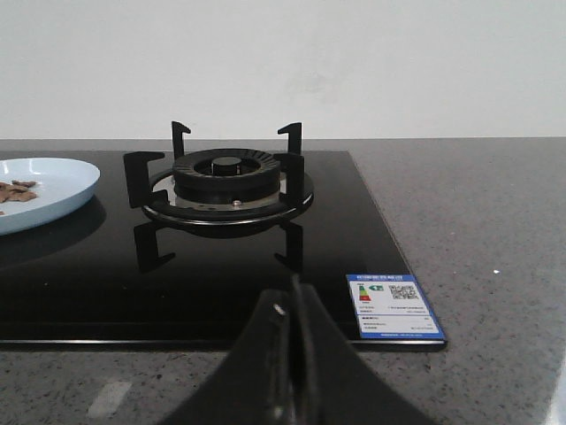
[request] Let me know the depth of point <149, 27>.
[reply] About 66.3cm.
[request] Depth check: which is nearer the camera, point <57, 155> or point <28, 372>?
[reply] Point <28, 372>.
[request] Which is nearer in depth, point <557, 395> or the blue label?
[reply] Point <557, 395>.
